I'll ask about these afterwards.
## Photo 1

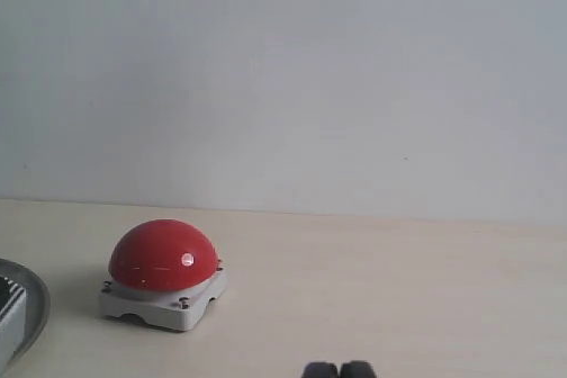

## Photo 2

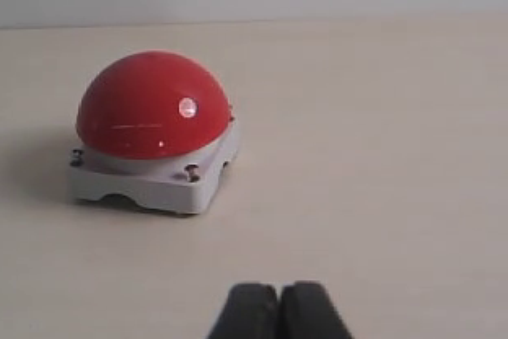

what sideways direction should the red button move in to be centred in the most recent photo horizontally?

right

